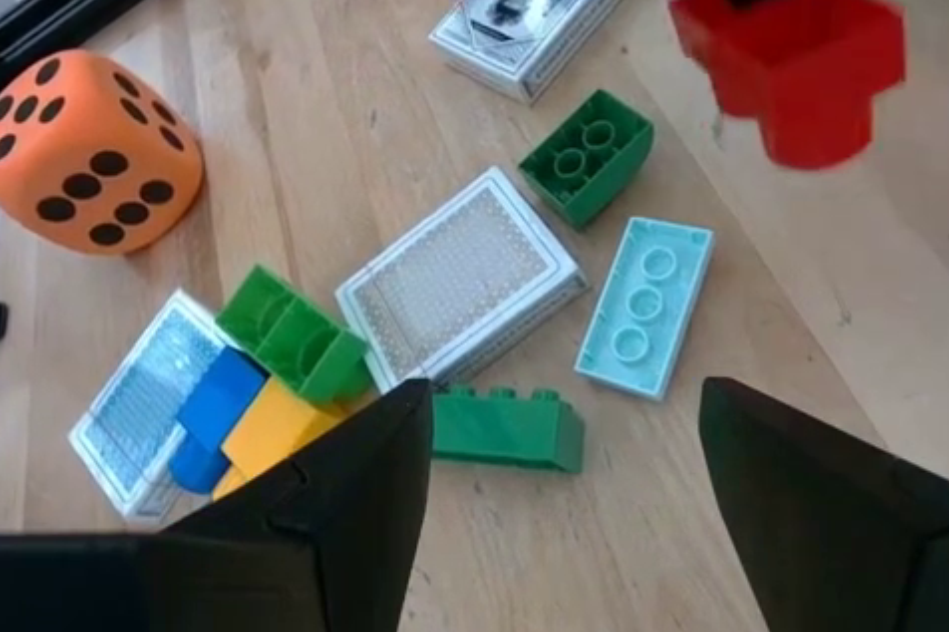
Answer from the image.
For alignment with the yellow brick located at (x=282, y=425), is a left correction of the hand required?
Yep.
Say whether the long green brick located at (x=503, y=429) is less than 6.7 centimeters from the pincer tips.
Nope.
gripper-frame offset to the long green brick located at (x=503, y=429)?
Left: 1.1 centimeters / down: 6.1 centimeters / forward: 8.7 centimeters.
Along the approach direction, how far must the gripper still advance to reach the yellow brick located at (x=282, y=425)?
11.9 centimeters.
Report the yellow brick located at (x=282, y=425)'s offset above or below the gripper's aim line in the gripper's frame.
Down: 8.0 centimeters.
